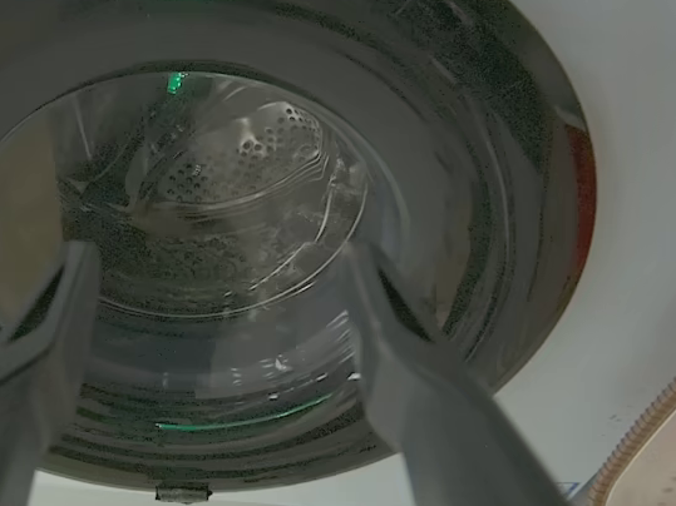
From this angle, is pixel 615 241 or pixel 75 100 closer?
pixel 75 100

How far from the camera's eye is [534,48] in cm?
33.6

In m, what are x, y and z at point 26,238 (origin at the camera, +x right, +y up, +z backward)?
(-0.215, 0.010, -0.395)

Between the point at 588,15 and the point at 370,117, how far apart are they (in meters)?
0.142

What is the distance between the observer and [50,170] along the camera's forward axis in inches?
14.62

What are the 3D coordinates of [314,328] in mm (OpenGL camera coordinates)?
(-22, -62, -519)

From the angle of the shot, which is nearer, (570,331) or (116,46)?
(116,46)

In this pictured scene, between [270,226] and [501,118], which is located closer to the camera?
[501,118]

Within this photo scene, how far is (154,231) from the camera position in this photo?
0.452 metres

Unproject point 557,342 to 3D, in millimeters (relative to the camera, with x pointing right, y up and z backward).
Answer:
(175, -72, -550)

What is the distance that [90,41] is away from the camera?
0.911ft

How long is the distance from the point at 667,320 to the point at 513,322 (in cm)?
18.8

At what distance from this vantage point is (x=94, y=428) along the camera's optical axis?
1.604 feet

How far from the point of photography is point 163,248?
46.4 centimetres

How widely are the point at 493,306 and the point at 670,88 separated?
174mm

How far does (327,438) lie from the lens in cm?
52.4

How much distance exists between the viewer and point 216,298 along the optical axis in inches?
19.98

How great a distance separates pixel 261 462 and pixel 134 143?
0.977 feet

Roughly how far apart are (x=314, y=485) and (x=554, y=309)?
0.929 feet

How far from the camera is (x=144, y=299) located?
1.598 feet

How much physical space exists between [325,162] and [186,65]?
0.144m
